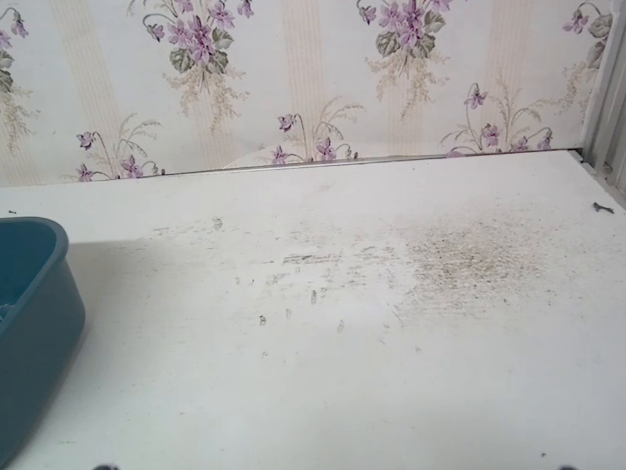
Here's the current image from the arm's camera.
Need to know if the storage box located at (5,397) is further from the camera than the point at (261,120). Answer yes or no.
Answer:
No.
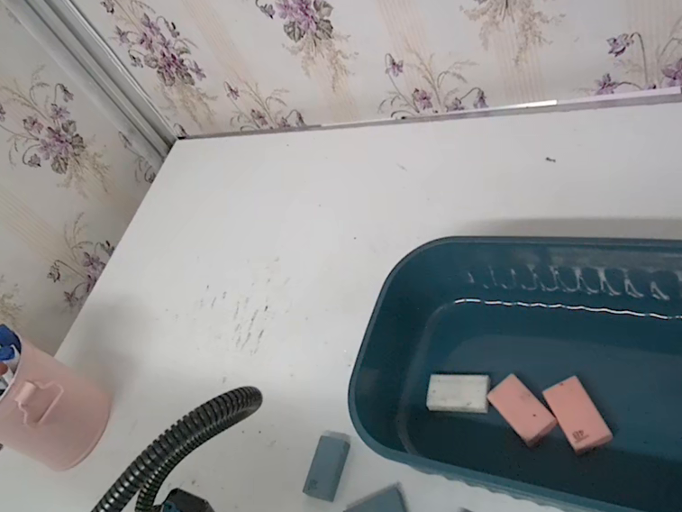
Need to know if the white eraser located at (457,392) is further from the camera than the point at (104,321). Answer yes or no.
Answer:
No.
